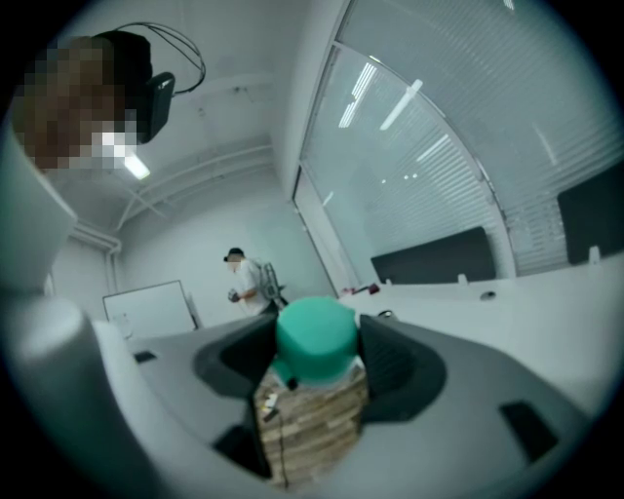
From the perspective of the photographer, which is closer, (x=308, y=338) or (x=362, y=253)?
(x=308, y=338)

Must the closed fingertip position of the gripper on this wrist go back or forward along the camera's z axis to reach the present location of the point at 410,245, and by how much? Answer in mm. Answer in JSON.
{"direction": "forward", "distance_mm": 671}

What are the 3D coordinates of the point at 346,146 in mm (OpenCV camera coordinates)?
(231, -716, 929)

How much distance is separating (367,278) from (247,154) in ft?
9.780

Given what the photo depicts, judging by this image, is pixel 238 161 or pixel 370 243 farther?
pixel 238 161

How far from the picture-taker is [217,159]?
2134mm

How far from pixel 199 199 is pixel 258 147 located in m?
1.581

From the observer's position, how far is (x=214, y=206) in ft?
8.200

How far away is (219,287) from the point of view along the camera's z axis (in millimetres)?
2233

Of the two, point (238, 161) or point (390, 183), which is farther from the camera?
point (238, 161)

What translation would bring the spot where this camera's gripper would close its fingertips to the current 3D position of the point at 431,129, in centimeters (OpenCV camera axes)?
(50.6, -55.2, 31.7)

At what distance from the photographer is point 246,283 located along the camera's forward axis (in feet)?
4.732

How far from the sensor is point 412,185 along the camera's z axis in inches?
25.04

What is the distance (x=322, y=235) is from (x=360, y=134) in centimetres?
212.6

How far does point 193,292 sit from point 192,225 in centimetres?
126.2

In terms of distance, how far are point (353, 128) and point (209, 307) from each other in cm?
308.4

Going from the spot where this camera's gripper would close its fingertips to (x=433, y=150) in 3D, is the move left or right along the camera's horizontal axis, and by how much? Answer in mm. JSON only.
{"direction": "right", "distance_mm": 525}

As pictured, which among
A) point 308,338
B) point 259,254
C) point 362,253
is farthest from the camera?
point 259,254

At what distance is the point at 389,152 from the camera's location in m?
0.669

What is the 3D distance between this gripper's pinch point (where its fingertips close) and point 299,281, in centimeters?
230.8

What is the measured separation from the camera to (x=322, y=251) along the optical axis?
114.63 inches

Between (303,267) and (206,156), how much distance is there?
2.754 meters

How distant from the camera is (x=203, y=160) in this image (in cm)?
213.8

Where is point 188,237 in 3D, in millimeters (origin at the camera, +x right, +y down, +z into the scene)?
(-2381, -155, 2263)

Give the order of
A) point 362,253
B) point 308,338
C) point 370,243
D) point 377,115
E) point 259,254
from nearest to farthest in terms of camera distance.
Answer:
1. point 308,338
2. point 377,115
3. point 370,243
4. point 362,253
5. point 259,254

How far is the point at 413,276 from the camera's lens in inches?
31.43

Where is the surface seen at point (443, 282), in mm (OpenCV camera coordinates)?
(684, 196, 620)
